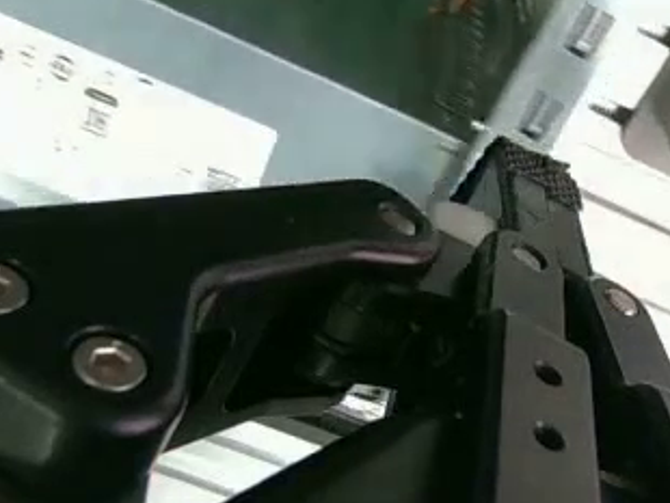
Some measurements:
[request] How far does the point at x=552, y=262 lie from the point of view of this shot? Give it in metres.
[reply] 0.125
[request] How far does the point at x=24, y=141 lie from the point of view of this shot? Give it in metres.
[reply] 0.232
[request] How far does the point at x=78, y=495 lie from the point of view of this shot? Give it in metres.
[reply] 0.075
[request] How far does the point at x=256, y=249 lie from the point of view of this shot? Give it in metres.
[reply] 0.098
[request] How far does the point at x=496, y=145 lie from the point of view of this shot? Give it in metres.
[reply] 0.167
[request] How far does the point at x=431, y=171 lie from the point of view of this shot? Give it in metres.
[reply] 0.216
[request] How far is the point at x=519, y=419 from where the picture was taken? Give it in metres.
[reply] 0.084
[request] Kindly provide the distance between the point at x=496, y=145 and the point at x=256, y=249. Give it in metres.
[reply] 0.082
